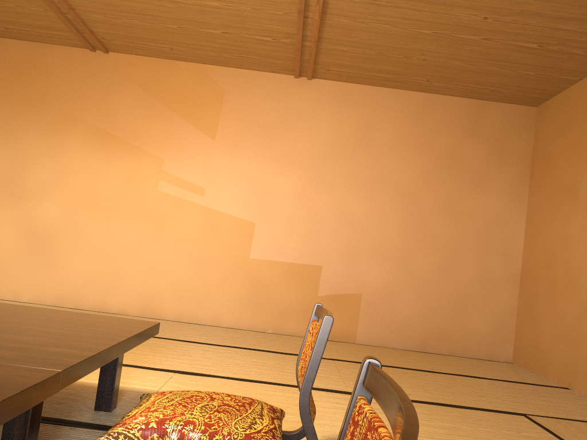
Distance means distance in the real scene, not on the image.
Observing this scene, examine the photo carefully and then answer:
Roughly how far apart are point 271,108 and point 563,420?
3.53 metres

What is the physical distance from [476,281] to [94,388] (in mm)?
3694

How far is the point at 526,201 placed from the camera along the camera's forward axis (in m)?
4.94

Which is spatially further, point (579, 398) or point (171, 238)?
point (171, 238)

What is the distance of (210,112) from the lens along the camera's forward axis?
4938 mm

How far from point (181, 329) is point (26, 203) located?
6.52 ft

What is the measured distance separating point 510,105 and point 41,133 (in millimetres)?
4569

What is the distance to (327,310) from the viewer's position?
1816 millimetres

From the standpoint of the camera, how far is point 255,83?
4.96m

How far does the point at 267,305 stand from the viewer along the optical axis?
4836mm

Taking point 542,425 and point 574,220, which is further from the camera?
point 574,220

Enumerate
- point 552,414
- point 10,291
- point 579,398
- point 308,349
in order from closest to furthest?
point 308,349 < point 552,414 < point 579,398 < point 10,291

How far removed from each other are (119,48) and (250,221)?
207 cm

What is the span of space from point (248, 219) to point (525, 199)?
269 cm

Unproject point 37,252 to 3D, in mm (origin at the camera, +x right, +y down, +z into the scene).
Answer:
(-2431, 211, 4828)

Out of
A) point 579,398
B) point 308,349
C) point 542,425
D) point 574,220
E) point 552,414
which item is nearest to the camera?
point 308,349

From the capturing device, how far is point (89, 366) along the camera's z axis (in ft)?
4.72

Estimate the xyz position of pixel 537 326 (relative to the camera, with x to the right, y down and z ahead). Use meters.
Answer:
(2.14, 0.85, 4.45)

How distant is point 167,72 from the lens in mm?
4954

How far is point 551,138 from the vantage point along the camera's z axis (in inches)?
182

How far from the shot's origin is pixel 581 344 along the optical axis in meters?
3.78

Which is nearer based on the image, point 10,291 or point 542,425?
point 542,425

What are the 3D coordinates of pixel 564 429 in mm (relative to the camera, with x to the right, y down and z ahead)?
(1427, 1048, 2672)
